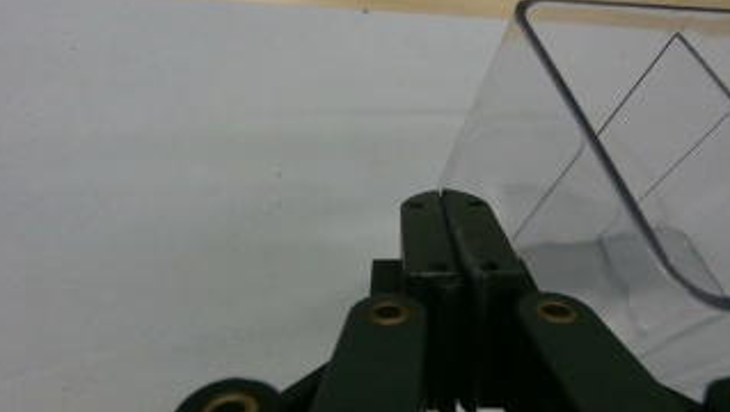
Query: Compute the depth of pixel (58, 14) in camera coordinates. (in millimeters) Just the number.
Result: 214
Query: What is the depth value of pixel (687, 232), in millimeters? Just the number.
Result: 206
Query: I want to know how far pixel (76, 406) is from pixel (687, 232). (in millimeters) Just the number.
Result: 230
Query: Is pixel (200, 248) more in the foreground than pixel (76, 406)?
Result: No
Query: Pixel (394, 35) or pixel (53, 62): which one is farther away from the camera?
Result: pixel (394, 35)
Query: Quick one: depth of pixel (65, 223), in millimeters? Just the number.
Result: 162
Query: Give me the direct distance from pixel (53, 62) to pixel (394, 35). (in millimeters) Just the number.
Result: 146
